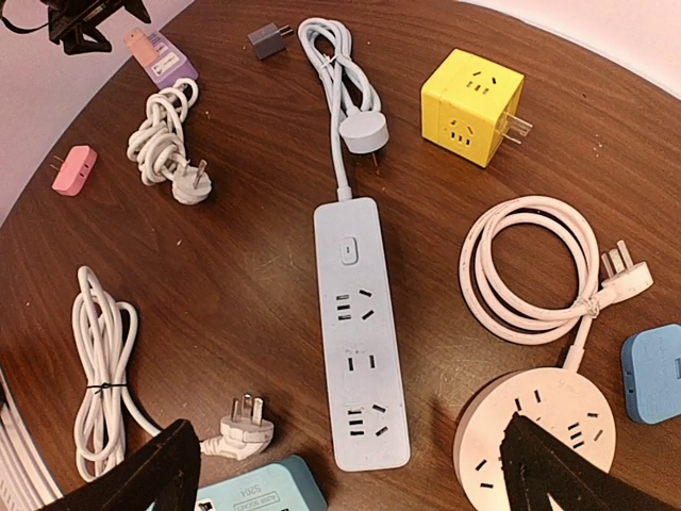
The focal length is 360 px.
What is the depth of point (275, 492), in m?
0.18
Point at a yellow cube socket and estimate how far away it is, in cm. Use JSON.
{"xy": [471, 95], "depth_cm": 22.1}
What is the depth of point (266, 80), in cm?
35.0
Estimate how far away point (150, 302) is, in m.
0.28
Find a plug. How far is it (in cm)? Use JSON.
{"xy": [247, 433], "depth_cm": 19.7}
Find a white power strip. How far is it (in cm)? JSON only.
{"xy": [369, 431], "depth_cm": 18.9}
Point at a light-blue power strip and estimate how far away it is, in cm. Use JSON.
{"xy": [280, 487], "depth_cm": 18.3}
